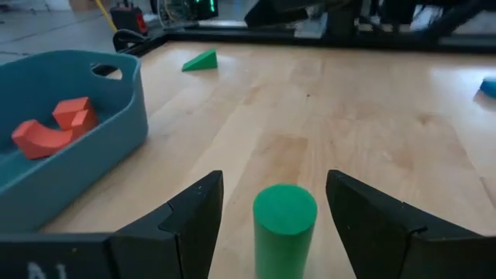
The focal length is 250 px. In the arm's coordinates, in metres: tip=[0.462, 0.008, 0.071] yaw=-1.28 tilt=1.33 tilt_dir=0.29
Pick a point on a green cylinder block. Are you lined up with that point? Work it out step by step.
Green cylinder block: pixel (284, 225)
Spot straight below the gripper: (272, 207)
Gap right in the picture ≈ 0.005 m
Gap up in the picture ≈ -0.009 m
Picture right, in the arm's axes = (cos(yaw), sin(yaw)) = (cos(-1.28), sin(-1.28)) = (0.287, -0.958)
Picture up, in the arm's axes = (-sin(yaw), cos(yaw)) = (0.958, 0.287)
Move = gap right × picture right + gap up × picture up = 0.005 × (0.287, -0.958) + (-0.009) × (0.958, 0.287) = (-0.007, -0.007) m
Goal = tip + move = (0.462, 0.008) + (-0.007, -0.007) = (0.455, 0.001) m
Length of the move = √((-0.007)² + (-0.007)²) = 0.010 m
Lined up (within 0.02 m)? 0.010 < 0.02, so yes
